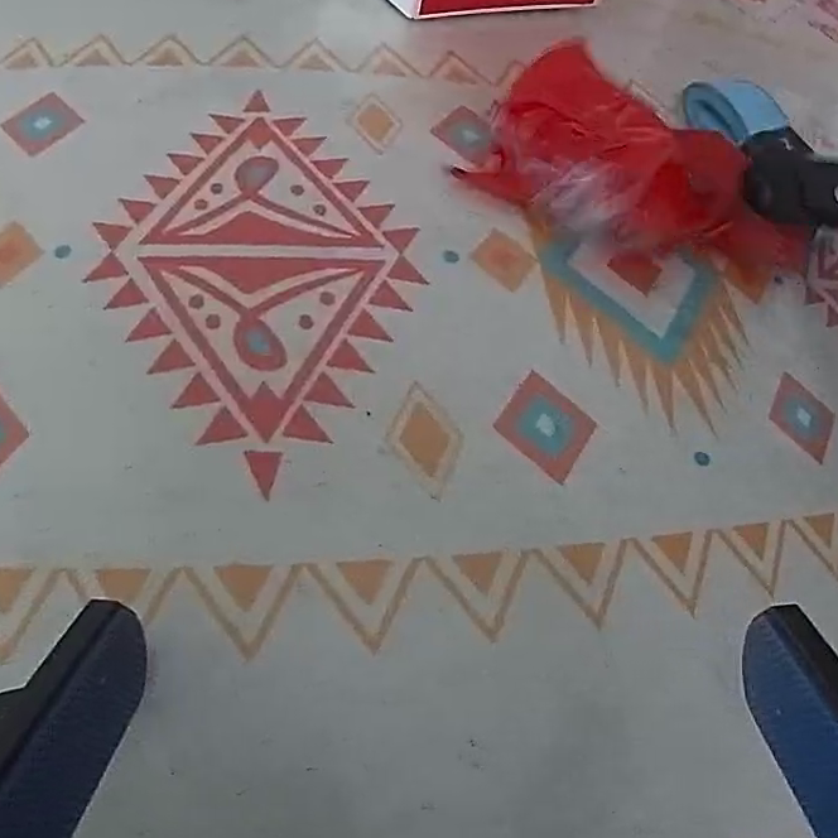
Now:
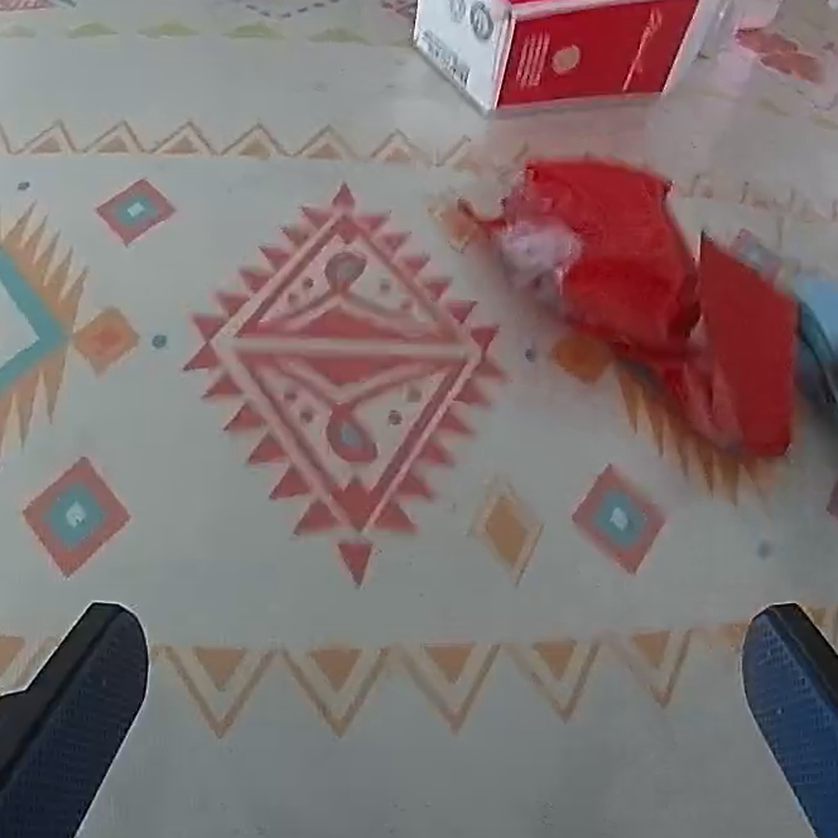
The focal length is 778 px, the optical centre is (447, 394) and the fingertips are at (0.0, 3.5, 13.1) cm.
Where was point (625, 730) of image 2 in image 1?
[557, 650]
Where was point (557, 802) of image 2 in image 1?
[487, 730]
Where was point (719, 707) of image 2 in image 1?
[658, 627]
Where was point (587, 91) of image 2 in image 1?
out of view
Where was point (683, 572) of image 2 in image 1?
[615, 482]
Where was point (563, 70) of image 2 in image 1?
out of view
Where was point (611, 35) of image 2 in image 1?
out of view
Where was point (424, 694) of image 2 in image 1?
[339, 613]
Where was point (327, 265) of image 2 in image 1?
[237, 170]
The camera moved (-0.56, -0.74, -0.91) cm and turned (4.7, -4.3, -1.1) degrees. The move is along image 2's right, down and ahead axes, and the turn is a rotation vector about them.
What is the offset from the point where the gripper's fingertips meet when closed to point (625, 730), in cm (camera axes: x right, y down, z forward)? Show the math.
In image 1: (557, 650)
Lens distortion: too large to triangulate
Estimated depth ≈ 13.9 cm
Right of the camera ≈ 3.5 cm
Down from the camera ≈ 6.5 cm
From the fingertips = (right, down, depth) - fingertips = (3.5, 6.5, 13.9) - (0.0, 3.5, 13.1) = (3.5, 3.0, 0.8) cm
Between the fingers? no
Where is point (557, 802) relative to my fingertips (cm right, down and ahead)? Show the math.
In image 1: (487, 730)
Lens distortion: too large to triangulate
Estimated depth ≈ 12.8 cm
Right of the camera ≈ 2.0 cm
Down from the camera ≈ 7.5 cm
From the fingertips = (right, down, depth) - fingertips = (2.0, 7.5, 12.8) - (0.0, 3.5, 13.1) = (2.0, 4.0, -0.3) cm
Between the fingers? no
